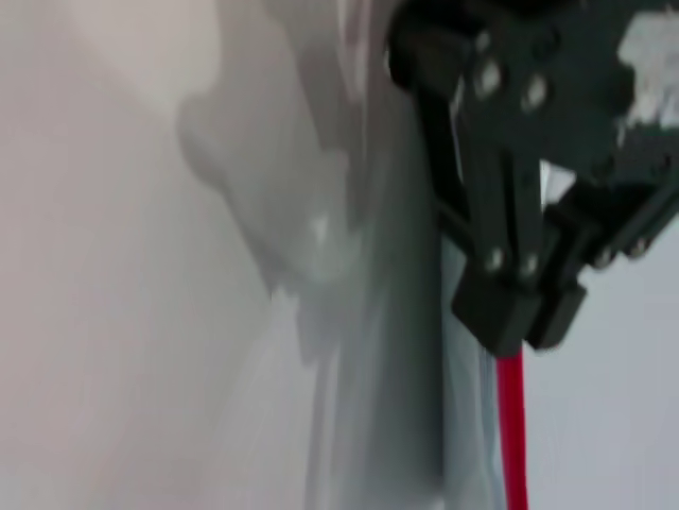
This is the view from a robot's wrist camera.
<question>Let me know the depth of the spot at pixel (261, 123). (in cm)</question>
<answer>10.9</answer>
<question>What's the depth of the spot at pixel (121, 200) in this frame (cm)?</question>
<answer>9.6</answer>
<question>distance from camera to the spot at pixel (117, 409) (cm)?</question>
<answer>10.7</answer>
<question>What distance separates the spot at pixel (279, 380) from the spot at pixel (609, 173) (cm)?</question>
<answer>7.4</answer>
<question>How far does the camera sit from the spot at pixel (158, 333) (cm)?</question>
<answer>10.7</answer>
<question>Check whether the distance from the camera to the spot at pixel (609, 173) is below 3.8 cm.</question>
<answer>No.</answer>
